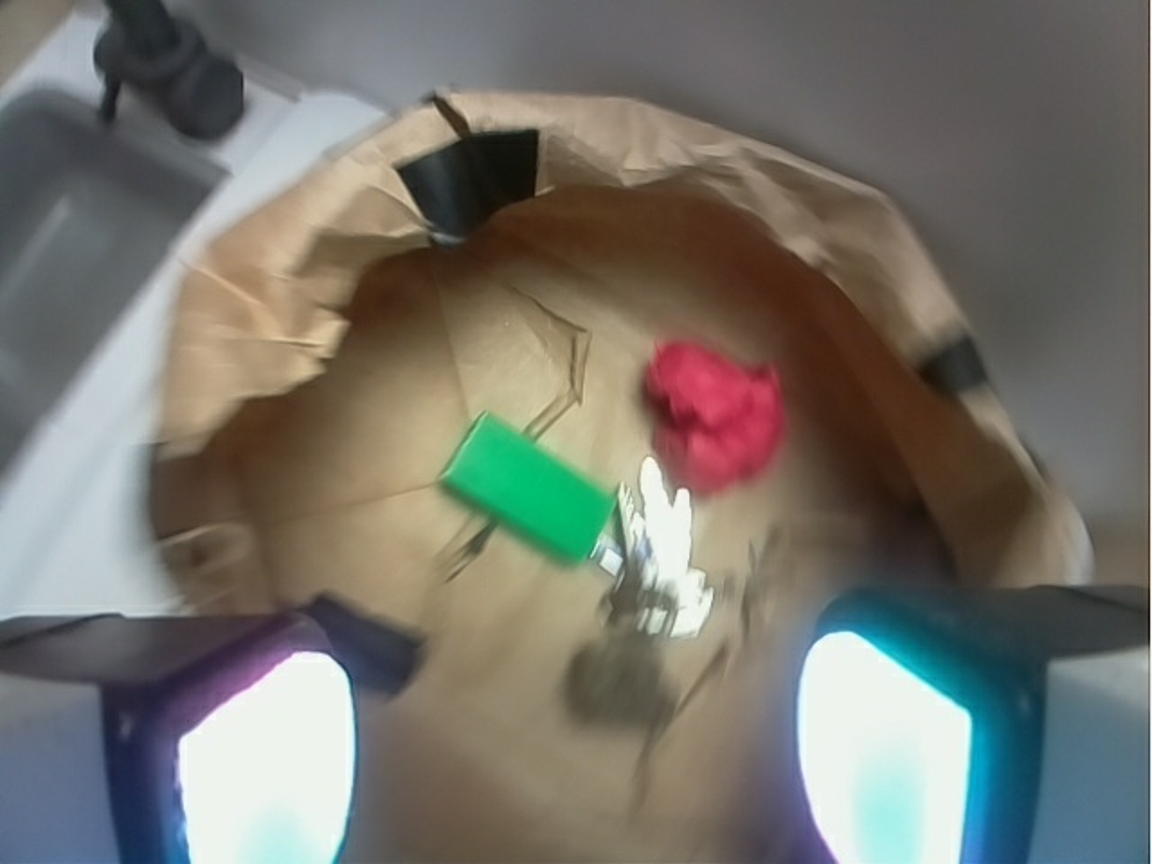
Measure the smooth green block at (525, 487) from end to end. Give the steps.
Actual size ≈ 6.1 cm
Endpoints: (461, 446), (599, 535)
Size in the image = √((599 − 461)² + (535 − 446)²) = 164 px
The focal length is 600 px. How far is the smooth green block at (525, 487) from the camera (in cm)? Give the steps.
Distance from the camera = focal length × actual size / size in the image = 600 × 6.1 / 164 = 22.3 cm
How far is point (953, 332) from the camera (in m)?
0.161
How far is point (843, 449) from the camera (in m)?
0.234
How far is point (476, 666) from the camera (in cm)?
22.1
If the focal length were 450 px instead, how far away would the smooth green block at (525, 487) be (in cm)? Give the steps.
Distance from the camera = focal length × actual size / size in the image = 450 × 6.1 / 164 = 16.7 cm
